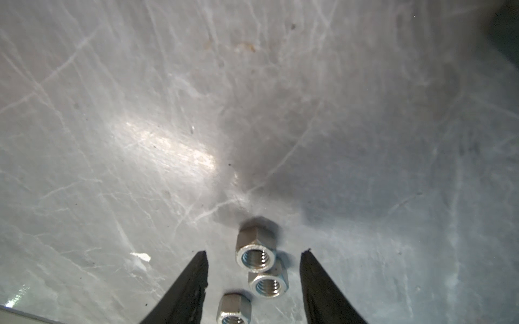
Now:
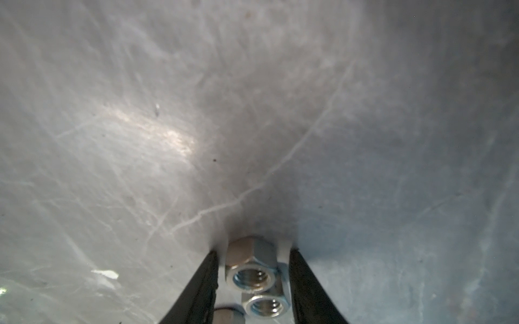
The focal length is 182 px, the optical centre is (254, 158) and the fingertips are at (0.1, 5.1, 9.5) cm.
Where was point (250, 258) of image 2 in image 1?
[255, 240]
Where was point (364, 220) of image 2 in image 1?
[346, 214]
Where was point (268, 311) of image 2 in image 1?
[270, 292]
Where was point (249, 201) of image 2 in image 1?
[254, 196]
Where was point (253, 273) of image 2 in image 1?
[258, 254]
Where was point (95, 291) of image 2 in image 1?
[130, 272]
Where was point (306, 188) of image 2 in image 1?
[297, 187]
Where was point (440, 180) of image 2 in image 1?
[401, 181]
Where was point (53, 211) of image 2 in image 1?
[111, 202]
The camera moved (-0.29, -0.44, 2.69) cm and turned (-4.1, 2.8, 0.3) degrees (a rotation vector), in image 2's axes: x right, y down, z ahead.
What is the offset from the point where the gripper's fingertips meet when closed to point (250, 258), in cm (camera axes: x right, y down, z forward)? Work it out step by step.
In image 1: (255, 240)
Lens distortion: small
Without the rotation = (255, 240) rotated by (4.1, -2.8, -0.3) degrees = (247, 225)
Parallax in y = 225 - 258 = -33 px
Pixels from centre = 225 - 158 = 67 px
Depth = (focal length * move down - pixels from centre * move ahead) / parallax = (182 * (-0.44) - 67 * 2.69) / (-33) = (-80.08 - 180.23) / (-33) = -260.31 / (-33) = 7.9 cm
Right of the camera ~ -0.2 cm
Down from the camera ~ 4.1 cm
Offset = (right, down, depth) - fingertips = (-0.2, 4.1, 7.9) - (0.1, 5.1, 9.5) = (-0.3, -1.0, -1.6) cm
Would the fingertips close on that exact spot? maybe
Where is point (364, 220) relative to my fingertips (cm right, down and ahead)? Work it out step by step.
In image 1: (346, 214)
Lens distortion: small
Without the rotation = (346, 214) rotated by (4.1, -2.8, -0.3) degrees = (334, 198)
Parallax in x = 334 - 364 = -30 px
Pixels from centre = 334 - 254 = 80 px
Depth = (focal length * move right - pixels from centre * move ahead) / parallax = (182 * (-0.29) - 80 * 2.69) / (-30) = (-52.78 - 215.2) / (-30) = -267.98 / (-30) = 8.9 cm
Right of the camera ~ 5.4 cm
Down from the camera ~ 2.8 cm
Offset = (right, down, depth) - fingertips = (5.4, 2.8, 8.9) - (0.1, 5.1, 9.5) = (5.3, -2.3, -0.6) cm
Would the fingertips close on that exact spot? no
